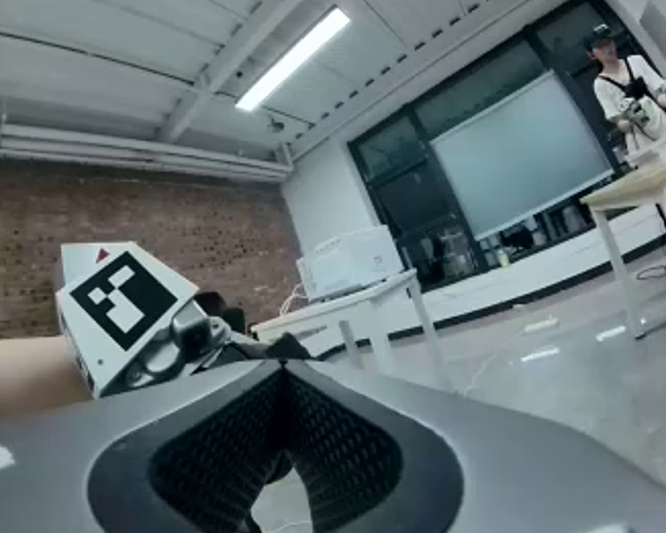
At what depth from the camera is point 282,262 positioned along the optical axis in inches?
156.60

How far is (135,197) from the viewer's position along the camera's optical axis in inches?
103.14

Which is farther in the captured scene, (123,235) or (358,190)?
(358,190)

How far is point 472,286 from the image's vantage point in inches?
130.97

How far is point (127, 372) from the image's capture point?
0.533ft

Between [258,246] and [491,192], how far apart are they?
2766 mm

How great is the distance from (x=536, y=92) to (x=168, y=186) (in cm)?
411.9

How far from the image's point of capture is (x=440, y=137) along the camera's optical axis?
3.356 metres

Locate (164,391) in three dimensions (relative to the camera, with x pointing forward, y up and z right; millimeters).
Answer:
(83, -39, -48)

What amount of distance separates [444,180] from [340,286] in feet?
8.250

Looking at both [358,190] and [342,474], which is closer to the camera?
[342,474]

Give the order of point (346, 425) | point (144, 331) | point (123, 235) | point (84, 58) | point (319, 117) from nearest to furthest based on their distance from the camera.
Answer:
point (346, 425)
point (144, 331)
point (84, 58)
point (123, 235)
point (319, 117)

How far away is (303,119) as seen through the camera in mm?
3543

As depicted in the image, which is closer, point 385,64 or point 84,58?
point 84,58

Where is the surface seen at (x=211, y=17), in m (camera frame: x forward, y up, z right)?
(1.702, 1.840, -0.871)

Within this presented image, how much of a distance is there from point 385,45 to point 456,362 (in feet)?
9.796

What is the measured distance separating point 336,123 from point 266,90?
1.406 metres

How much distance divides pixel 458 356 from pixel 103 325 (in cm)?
249.1

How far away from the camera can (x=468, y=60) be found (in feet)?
9.753

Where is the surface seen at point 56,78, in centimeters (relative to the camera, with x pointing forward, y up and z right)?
(153.3, 139.4, -216.4)

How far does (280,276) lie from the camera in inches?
153.36

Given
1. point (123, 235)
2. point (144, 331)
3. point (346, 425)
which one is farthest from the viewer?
point (123, 235)

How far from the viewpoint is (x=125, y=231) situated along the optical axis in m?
2.475
